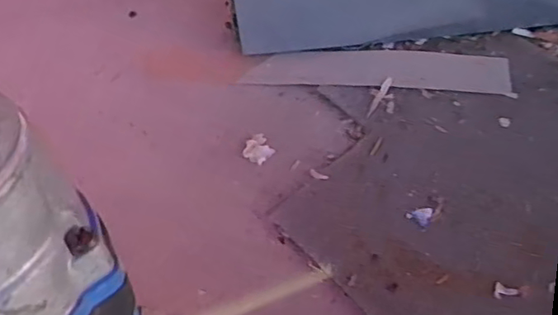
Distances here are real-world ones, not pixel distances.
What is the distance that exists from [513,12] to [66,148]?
72.9 centimetres

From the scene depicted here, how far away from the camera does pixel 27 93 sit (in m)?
0.956

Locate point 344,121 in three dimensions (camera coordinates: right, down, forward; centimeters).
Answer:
(9.7, -5.4, 88.0)

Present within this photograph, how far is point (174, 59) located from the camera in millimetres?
976

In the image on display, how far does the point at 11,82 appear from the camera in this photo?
980mm

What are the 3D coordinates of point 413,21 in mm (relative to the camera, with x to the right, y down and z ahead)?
(219, -222, 970)

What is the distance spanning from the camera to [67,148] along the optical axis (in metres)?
0.901

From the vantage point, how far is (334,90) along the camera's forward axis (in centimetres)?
90.5

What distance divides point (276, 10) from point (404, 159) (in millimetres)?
375

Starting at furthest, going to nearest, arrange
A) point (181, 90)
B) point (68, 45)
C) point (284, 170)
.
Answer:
point (68, 45) → point (181, 90) → point (284, 170)

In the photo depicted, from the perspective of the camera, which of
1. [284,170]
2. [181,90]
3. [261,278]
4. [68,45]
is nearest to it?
[261,278]

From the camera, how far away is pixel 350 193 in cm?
79.4

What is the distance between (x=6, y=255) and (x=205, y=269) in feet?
2.120

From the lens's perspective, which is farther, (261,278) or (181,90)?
(181,90)

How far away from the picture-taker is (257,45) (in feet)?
3.182

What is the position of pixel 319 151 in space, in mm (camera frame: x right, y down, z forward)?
(58, -8, 852)

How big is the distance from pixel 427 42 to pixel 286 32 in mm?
228

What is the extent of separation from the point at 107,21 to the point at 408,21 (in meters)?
0.526

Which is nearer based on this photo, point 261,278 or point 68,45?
point 261,278

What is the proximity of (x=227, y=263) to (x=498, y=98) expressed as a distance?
0.480m

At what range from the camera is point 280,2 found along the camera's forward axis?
1040 millimetres

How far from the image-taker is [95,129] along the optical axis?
0.902 metres
